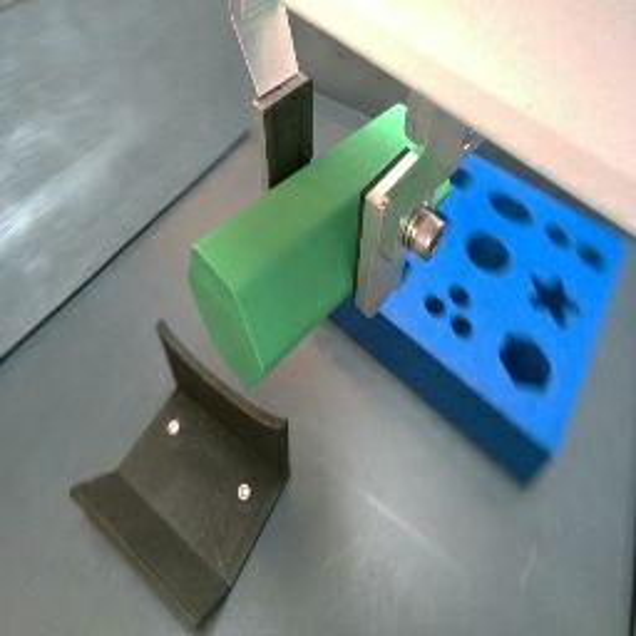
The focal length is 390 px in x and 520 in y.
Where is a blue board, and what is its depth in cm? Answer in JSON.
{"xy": [498, 331], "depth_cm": 33.5}
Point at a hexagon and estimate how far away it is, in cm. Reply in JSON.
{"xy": [525, 361], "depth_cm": 34.5}
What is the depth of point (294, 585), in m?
0.282
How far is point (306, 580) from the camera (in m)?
0.284
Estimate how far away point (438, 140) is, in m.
0.099
